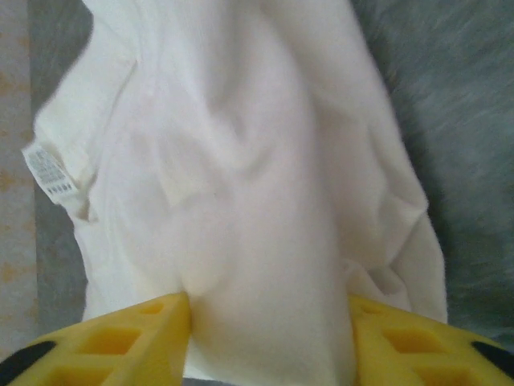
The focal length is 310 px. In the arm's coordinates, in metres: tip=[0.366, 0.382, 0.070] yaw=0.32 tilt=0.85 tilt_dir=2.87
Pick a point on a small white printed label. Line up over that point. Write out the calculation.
Small white printed label: at (50, 176)
Going straight down, the gripper lands at: (261, 308)
Gap right in the image: about -0.103 m
Gap up in the image: about 0.041 m
Image right, in the arm's axes = (cos(yaw), sin(yaw)) = (cos(0.32), sin(0.32)) = (0.949, 0.315)
Image up, in the arm's axes = (-sin(yaw), cos(yaw)) = (-0.315, 0.949)
Move = gap right * image right + gap up * image up = -0.103 * (0.949, 0.315) + 0.041 * (-0.315, 0.949) = (-0.111, 0.006) m
New position = tip + move = (0.366, 0.382) + (-0.111, 0.006) = (0.255, 0.388) m
Length of the move = sqrt((-0.111)^2 + 0.006^2) = 0.111 m
Already lined up (within 0.02 m)? 0.111 >= 0.02, so no
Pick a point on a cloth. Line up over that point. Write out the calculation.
Cloth: at (222, 136)
Going straight down, the gripper lands at: (261, 308)
Gap right in the image: about -0.006 m
Gap up in the image: about 0.052 m
Image right, in the arm's axes = (cos(yaw), sin(yaw)) = (cos(0.32), sin(0.32)) = (0.949, 0.315)
Image up, in the arm's axes = (-sin(yaw), cos(yaw)) = (-0.315, 0.949)
Move = gap right * image right + gap up * image up = -0.006 * (0.949, 0.315) + 0.052 * (-0.315, 0.949) = (-0.022, 0.047) m
New position = tip + move = (0.366, 0.382) + (-0.022, 0.047) = (0.344, 0.429) m
Length of the move = sqrt((-0.022)^2 + 0.047^2) = 0.052 m
Already lined up (within 0.02 m)? 0.052 >= 0.02, so no
